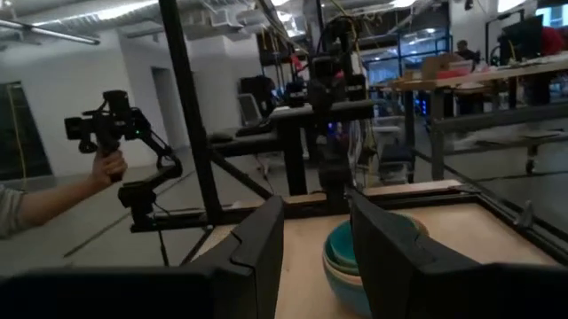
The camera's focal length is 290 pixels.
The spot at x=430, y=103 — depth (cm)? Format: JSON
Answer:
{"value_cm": 225.1}
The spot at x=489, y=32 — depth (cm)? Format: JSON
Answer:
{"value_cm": 437.3}
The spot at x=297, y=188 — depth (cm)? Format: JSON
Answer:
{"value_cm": 117.9}
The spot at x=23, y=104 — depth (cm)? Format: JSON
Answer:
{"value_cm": 481.7}
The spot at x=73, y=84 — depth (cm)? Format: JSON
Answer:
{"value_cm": 491.6}
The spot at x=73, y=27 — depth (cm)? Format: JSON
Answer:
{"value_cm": 478.5}
